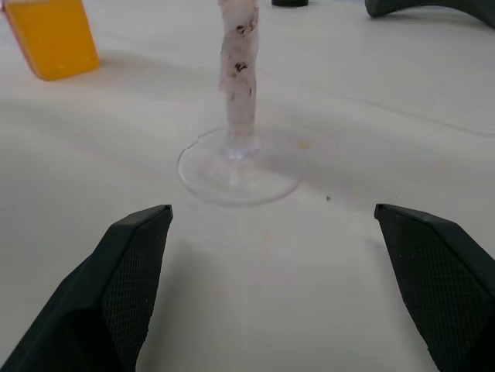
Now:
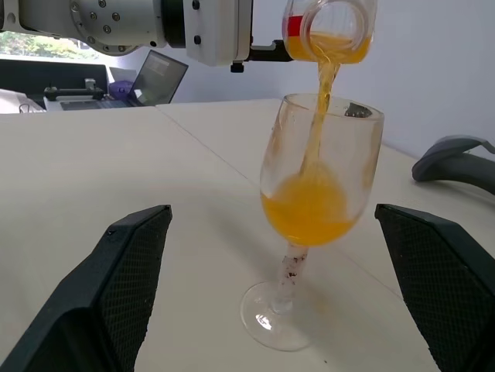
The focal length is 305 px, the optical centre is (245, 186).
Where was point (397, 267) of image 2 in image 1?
on the gripper
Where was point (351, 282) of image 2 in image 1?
[332, 108]
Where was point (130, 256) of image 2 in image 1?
on the gripper
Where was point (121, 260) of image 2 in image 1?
on the gripper
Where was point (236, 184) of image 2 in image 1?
[149, 52]
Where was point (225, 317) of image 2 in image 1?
[158, 186]
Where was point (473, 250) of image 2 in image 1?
on the gripper
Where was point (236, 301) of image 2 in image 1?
[172, 164]
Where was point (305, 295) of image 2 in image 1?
[274, 134]
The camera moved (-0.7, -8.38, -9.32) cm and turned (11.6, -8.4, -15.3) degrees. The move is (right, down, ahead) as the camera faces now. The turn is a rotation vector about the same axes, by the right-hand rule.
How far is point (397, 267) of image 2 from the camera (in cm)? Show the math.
Same point in image 1: it moves with the camera, so can't triangulate
Depth ≈ 9.1 cm
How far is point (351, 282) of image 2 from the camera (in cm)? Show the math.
Same point in image 1: (332, 108)
Lens distortion: small
Corrected for the turn = (332, 108) rotated by (-11.6, 8.4, 15.3) degrees = (390, 201)
Shift in y = 201 - 282 = -81 px
Pixels from centre = 201 - 186 = 15 px
Depth = (focal length · move down - pixels from centre · move ahead) / shift = (305 · (-8.38) - 15 · (-9.32)) / (-81) = (-2555.9 - (-139.8)) / (-81) = -2416.1 / (-81) = 29.8 cm
